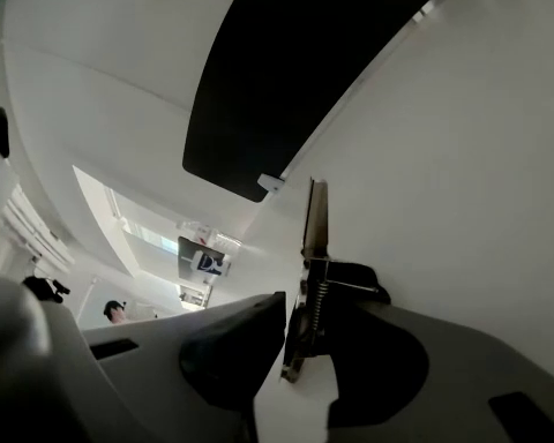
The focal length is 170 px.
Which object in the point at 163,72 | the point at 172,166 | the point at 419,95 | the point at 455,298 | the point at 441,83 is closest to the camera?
the point at 455,298

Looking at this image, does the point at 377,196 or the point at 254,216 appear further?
the point at 254,216

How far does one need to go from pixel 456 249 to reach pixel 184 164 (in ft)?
1.681

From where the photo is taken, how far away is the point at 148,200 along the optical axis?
0.712 metres

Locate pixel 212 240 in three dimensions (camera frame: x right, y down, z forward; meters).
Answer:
(-0.209, 0.063, 0.565)

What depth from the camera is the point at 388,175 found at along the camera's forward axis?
131 mm

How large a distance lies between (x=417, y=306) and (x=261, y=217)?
44.0cm

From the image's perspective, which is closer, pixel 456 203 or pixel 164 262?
pixel 456 203

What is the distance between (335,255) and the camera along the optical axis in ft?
0.543

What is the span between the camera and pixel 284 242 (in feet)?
0.957

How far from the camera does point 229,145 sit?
0.362 m

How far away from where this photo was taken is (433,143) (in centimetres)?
9.3

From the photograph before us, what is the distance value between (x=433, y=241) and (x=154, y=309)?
280.2 cm

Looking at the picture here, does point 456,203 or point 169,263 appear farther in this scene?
point 169,263

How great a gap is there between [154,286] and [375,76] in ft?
8.548

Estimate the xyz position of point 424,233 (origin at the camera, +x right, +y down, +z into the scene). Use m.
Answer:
(0.094, 0.010, 0.089)

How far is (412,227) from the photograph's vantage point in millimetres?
98

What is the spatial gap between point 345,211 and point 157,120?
595 mm

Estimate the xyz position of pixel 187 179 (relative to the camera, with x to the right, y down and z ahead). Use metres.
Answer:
(-0.322, -0.144, 0.590)

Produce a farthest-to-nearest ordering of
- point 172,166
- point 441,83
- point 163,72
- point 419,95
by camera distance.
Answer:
point 172,166 → point 163,72 → point 419,95 → point 441,83

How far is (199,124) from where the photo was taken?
0.323 metres

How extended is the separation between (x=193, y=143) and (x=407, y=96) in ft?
1.342

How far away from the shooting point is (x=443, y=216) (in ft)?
0.256
